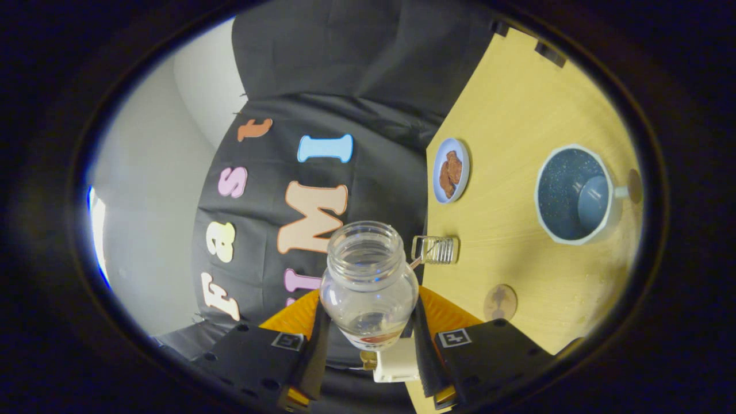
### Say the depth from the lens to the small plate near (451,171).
48.7 centimetres

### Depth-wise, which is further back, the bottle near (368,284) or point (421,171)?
point (421,171)

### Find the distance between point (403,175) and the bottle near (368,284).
79.7 centimetres

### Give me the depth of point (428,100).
86.2 centimetres

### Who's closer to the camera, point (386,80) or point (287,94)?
point (386,80)

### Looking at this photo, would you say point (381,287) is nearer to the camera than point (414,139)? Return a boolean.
true

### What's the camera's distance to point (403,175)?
83.4 centimetres

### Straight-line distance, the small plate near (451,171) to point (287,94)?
123.8 centimetres

